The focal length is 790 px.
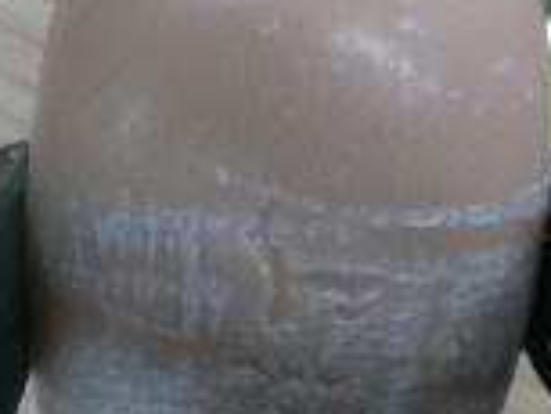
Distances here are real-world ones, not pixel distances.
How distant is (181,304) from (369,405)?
0.071 ft

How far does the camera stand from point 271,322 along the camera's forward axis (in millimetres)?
72

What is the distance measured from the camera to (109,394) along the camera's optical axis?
0.251 ft

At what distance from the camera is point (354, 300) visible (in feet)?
0.24

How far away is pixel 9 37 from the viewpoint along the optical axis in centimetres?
16.6

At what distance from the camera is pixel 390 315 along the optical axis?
74mm

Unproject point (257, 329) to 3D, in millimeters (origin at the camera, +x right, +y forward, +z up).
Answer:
(-2, 73, -11)

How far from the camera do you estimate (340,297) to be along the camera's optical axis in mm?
72

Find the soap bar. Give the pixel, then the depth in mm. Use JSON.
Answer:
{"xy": [289, 228], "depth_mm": 68}

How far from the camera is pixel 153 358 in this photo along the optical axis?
74 mm

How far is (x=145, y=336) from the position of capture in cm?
7.3

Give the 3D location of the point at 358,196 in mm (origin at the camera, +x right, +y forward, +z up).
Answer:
(7, 66, 1)
